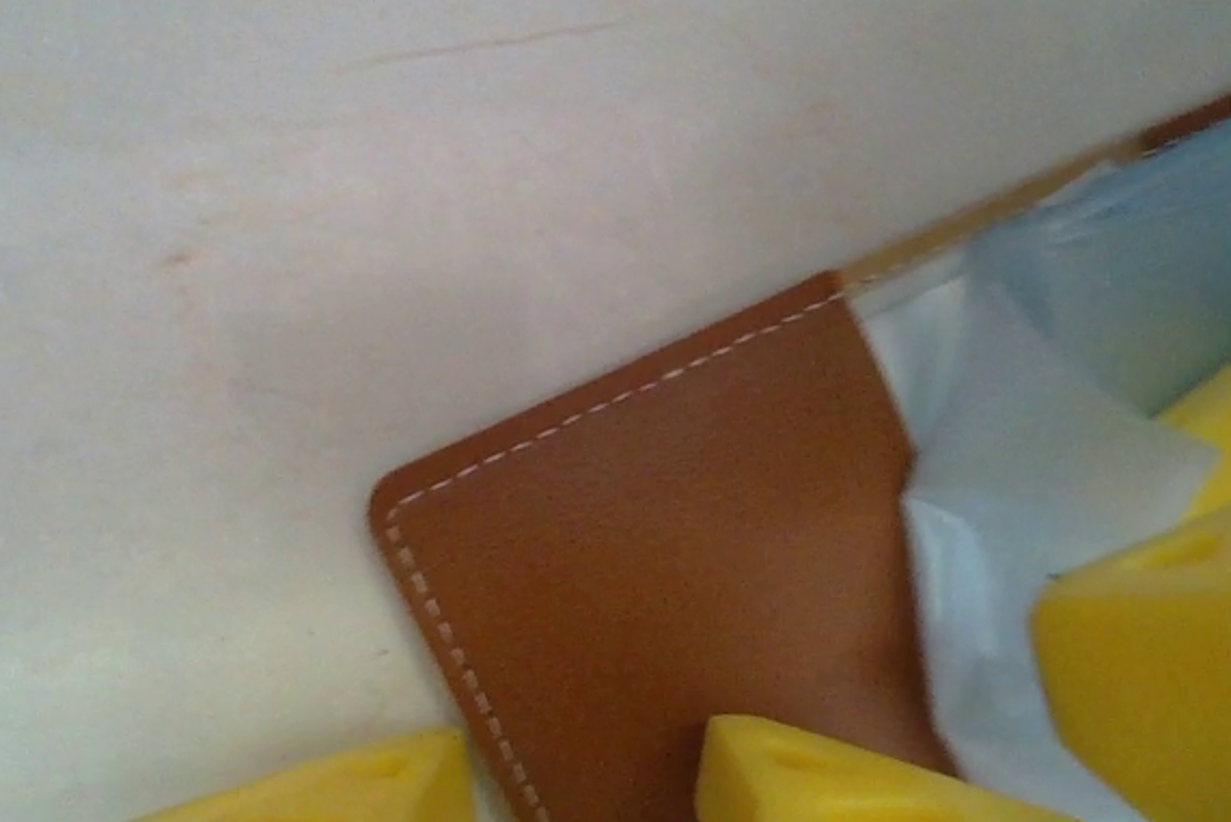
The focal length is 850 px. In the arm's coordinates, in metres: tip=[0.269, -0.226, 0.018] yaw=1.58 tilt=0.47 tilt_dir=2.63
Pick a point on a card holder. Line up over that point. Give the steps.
Card holder: pixel (662, 551)
Spot straight below the gripper: (583, 754)
Error right in the picture ≈ 0.009 m
Error up in the picture ≈ 0.023 m
Picture right, in the arm's axes = (cos(yaw), sin(yaw)) = (cos(1.58), sin(1.58)) = (-0.009, 1.000)
Picture up, in the arm's axes = (-sin(yaw), cos(yaw)) = (-1.000, -0.009)
Move = error right * picture right + error up * picture up = 0.009 * (-0.009, 1.000) + 0.023 * (-1.000, -0.009) = (-0.023, 0.009) m
Goal = tip + move = (0.269, -0.226) + (-0.023, 0.009) = (0.246, -0.217) m
Distance to move = sqrt((-0.023)^2 + 0.009^2) = 0.025 m
Lined up before moving (within 0.02 m)? 0.025 >= 0.02, so no
